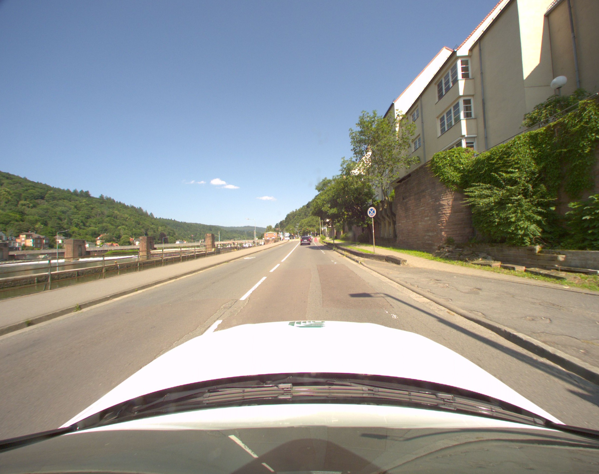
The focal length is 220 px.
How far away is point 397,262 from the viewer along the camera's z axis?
10731mm

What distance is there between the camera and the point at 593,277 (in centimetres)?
567

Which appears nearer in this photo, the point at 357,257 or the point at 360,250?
the point at 357,257

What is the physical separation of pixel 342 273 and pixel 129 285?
8068 millimetres

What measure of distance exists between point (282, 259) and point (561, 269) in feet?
43.4

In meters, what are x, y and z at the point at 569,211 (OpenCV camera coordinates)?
(7.96, -0.71, 6.71)

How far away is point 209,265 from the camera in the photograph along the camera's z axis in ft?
46.1

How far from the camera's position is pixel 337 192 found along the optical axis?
21818 millimetres

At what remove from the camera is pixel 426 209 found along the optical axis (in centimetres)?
1398

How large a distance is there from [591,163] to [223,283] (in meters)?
12.1

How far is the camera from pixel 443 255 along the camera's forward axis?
11.3 meters

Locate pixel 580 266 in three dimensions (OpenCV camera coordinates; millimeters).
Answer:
(7827, 862, 6346)

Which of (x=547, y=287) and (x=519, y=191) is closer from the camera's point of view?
(x=547, y=287)

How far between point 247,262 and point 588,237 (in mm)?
14954

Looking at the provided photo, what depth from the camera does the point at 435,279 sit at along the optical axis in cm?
723

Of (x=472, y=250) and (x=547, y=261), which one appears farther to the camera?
(x=472, y=250)

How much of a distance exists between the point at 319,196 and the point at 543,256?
62.3 ft

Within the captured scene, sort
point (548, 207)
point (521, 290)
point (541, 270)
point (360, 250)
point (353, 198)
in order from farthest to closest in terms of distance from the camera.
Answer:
point (353, 198) > point (360, 250) > point (548, 207) > point (541, 270) > point (521, 290)

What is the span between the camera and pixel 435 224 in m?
13.0

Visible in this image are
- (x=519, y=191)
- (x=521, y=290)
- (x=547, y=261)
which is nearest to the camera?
(x=521, y=290)

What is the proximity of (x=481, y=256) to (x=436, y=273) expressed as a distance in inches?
119

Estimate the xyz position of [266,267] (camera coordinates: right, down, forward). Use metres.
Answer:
(-1.95, 1.64, 11.81)

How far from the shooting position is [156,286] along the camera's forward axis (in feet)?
28.8
